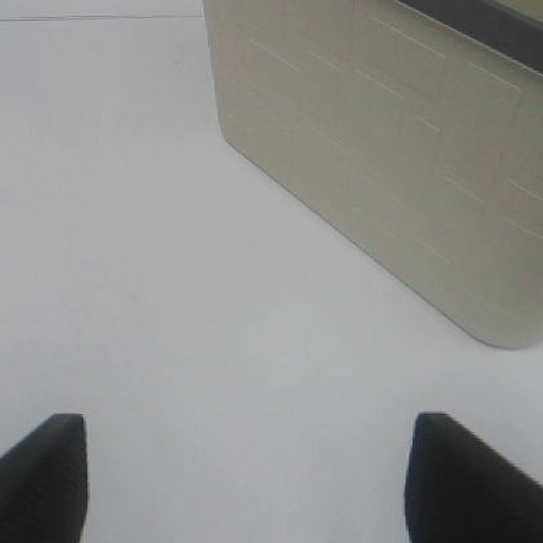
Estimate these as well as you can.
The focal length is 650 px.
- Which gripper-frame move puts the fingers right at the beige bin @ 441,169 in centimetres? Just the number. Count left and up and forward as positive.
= (-11.1, 0.7, 25.2)
